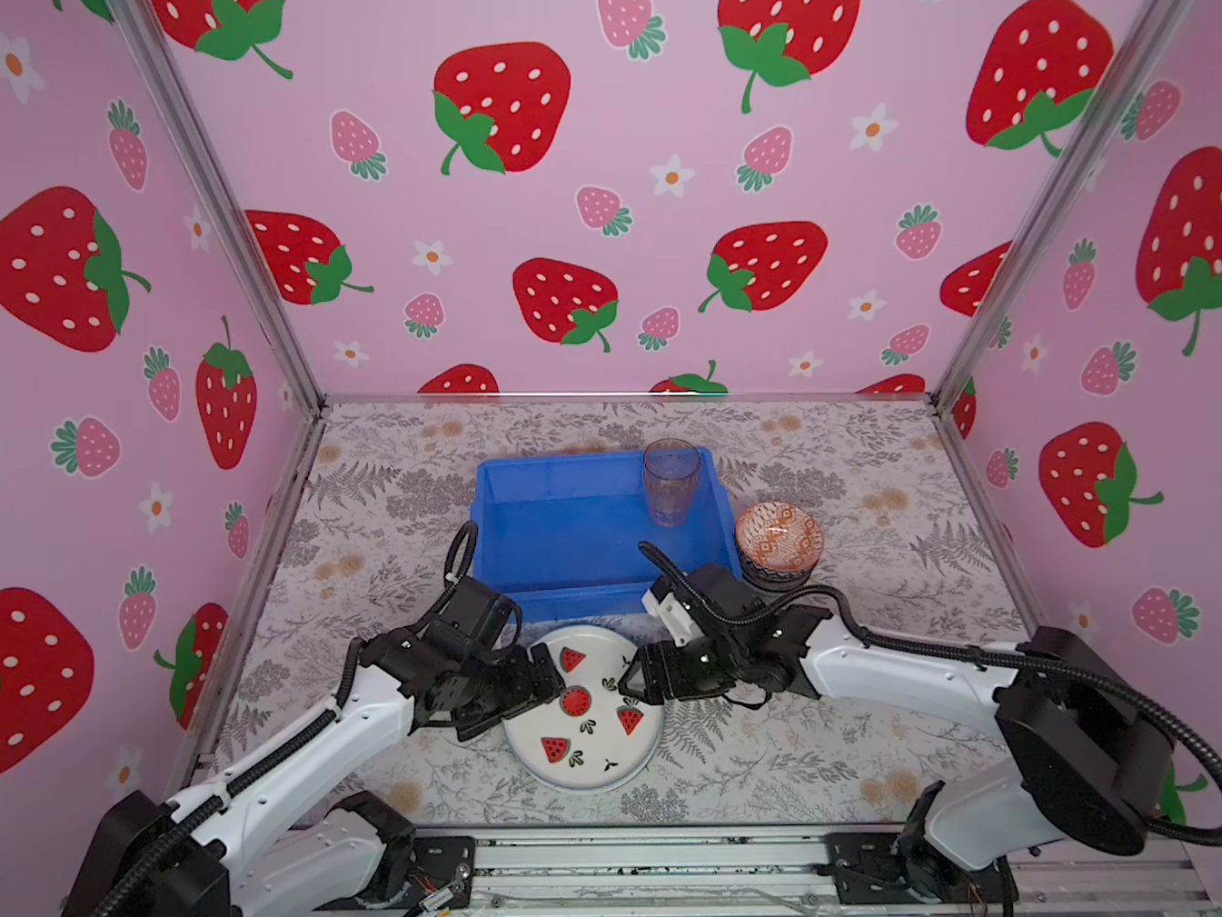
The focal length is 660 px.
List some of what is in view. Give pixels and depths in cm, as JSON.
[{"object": "pink clear glass cup", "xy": [670, 463], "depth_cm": 102.6}, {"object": "aluminium front rail frame", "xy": [612, 895], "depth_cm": 74.3}, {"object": "orange patterned bowl", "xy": [779, 536], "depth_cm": 95.4}]
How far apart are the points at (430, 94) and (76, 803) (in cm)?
83.8
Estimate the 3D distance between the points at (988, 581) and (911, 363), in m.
0.423
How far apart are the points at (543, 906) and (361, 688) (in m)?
0.386
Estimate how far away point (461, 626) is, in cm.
65.2
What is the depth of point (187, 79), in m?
0.842
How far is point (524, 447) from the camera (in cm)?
116.8
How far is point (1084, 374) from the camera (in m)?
0.919
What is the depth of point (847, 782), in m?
0.821
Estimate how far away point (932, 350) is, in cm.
120.2
